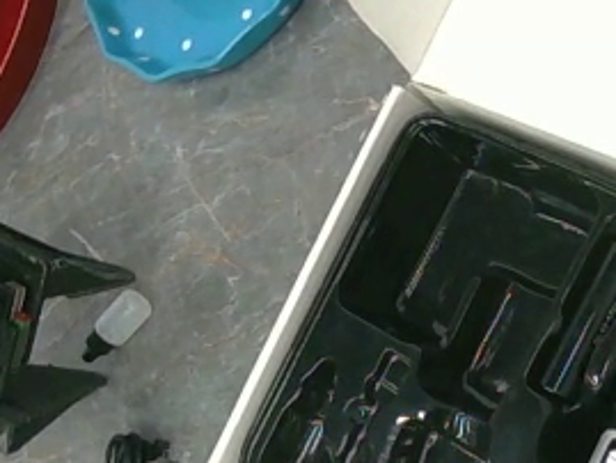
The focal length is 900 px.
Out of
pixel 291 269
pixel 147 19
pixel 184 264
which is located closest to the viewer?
pixel 291 269

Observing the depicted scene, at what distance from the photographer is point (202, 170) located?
0.570 m

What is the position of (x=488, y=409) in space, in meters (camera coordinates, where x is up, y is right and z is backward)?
(-0.073, 0.075, -0.361)

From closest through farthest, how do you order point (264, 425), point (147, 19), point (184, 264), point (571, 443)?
point (571, 443)
point (264, 425)
point (184, 264)
point (147, 19)

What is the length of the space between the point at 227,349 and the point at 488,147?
7.80 inches

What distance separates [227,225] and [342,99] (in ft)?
0.329

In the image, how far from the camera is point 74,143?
652mm

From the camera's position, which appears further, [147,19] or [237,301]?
[147,19]

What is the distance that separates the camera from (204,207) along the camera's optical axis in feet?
1.837

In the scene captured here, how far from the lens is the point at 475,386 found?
14.70 inches

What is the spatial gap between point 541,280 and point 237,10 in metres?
0.280

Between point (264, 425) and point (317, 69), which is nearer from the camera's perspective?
point (264, 425)

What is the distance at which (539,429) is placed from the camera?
13.43 inches

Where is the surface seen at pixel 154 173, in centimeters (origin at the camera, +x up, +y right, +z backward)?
(3.5, -9.4, -59.5)

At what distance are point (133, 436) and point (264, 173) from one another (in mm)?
170

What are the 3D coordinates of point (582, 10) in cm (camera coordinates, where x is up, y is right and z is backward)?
(9.0, 11.2, -36.6)

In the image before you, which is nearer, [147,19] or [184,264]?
[184,264]

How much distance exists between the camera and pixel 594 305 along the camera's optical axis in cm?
34.3

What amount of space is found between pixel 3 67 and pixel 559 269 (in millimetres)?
449

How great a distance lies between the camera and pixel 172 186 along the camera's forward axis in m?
0.582

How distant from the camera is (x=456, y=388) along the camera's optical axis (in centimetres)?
37.5

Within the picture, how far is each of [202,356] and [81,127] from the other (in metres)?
0.209

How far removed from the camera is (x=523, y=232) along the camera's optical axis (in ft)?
1.327
